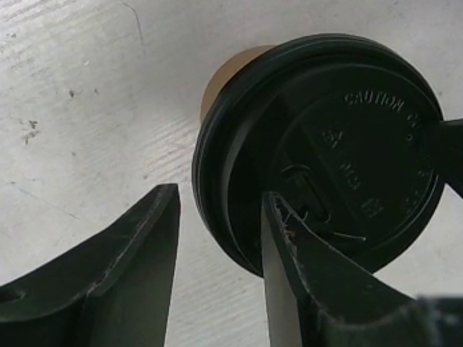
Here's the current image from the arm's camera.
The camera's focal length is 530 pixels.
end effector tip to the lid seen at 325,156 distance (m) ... 0.04
